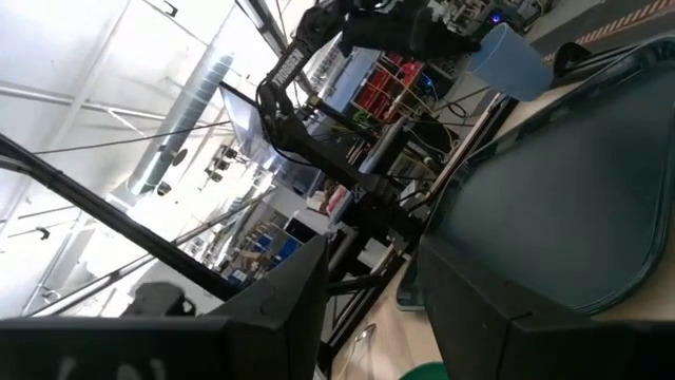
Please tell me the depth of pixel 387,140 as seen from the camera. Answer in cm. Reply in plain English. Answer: Pixel 387,140 appears at a camera distance of 120.3 centimeters.
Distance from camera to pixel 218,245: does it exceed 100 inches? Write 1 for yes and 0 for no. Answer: 1
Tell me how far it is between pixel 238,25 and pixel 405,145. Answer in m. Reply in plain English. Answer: The distance of pixel 238,25 from pixel 405,145 is about 3.501 meters.
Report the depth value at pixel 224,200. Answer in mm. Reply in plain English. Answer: Looking through the camera, pixel 224,200 is about 4861 millimeters away.
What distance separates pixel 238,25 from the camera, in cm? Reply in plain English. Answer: The range from the camera to pixel 238,25 is 390.1 centimeters.
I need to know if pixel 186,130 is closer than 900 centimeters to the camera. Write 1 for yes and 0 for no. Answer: 1
